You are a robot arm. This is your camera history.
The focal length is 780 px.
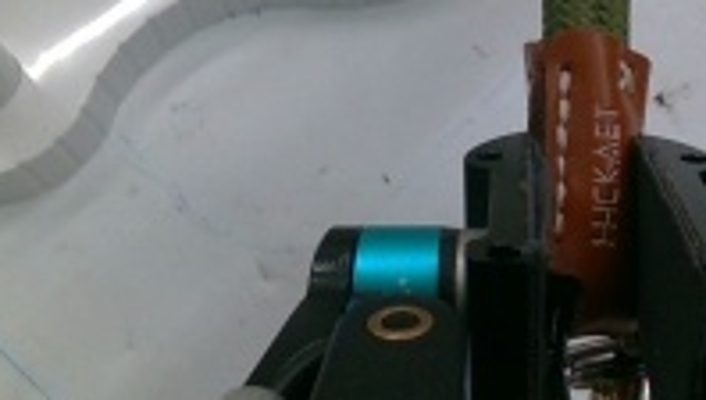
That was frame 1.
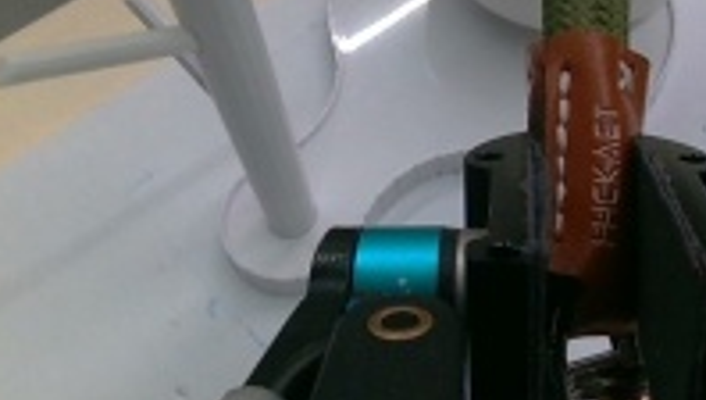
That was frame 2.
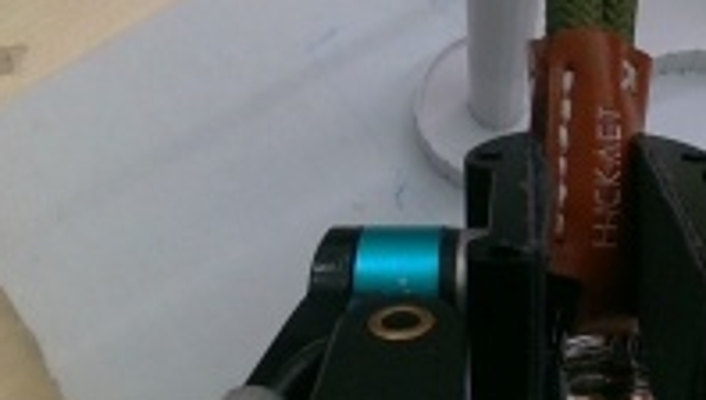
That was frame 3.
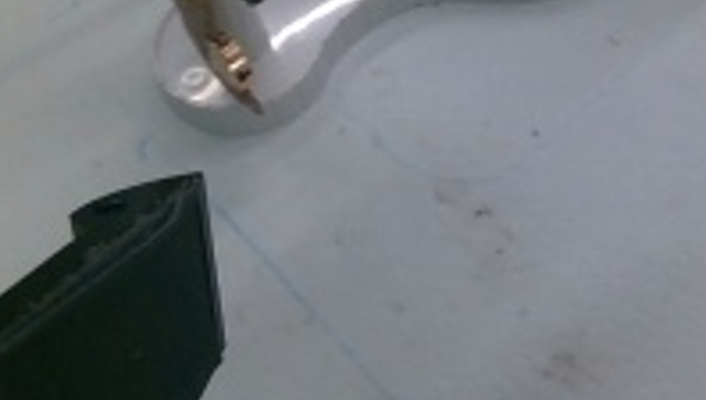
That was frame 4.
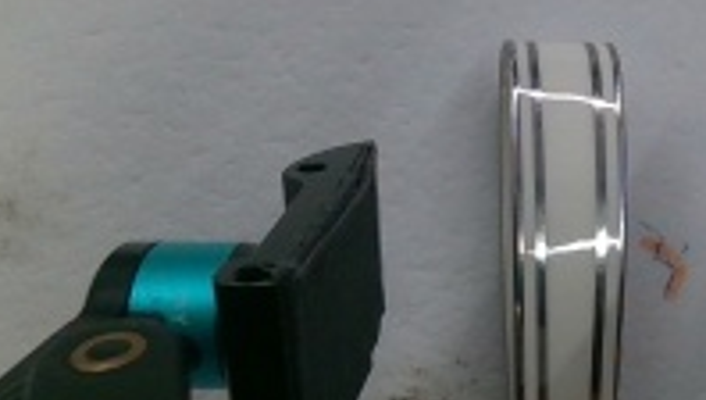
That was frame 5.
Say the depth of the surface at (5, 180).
Around 13.6 cm.
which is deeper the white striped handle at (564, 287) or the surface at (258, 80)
I'd go with the surface at (258, 80).
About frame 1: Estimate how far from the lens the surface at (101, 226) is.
Around 21.6 cm.
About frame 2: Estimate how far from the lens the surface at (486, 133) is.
About 33.5 cm.
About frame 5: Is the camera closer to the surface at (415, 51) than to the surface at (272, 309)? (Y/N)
N
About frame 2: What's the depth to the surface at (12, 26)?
The depth is 127.7 cm.
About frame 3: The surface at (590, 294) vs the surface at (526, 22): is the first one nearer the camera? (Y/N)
Y
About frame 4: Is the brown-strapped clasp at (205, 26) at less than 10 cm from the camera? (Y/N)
N
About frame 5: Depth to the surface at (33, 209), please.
Maybe 13.5 cm.
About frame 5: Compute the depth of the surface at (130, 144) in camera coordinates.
Estimated at 13.5 cm.
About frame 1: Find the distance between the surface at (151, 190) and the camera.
I'd say 21.9 cm.
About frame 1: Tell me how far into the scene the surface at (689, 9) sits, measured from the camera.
Depth: 23.3 cm.
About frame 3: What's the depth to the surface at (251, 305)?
27.5 cm or so.
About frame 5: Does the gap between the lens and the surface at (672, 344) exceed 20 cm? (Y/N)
N
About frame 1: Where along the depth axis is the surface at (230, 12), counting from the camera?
Around 23.5 cm.
